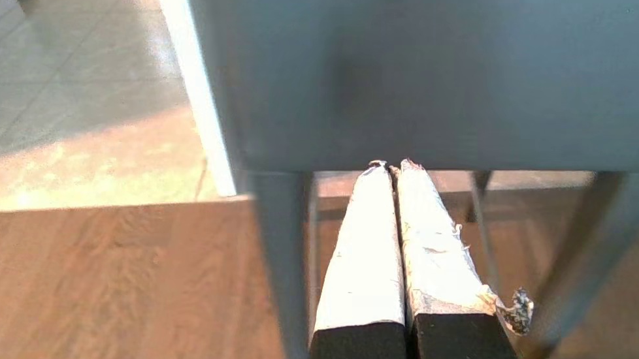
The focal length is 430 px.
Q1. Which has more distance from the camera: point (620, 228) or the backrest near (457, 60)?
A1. point (620, 228)

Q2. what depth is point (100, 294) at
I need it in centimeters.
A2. 88.4

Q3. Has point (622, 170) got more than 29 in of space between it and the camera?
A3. No.

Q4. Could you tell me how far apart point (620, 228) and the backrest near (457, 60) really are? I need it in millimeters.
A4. 264

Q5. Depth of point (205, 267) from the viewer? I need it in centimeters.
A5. 92.2

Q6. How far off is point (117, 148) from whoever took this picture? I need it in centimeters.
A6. 122.6

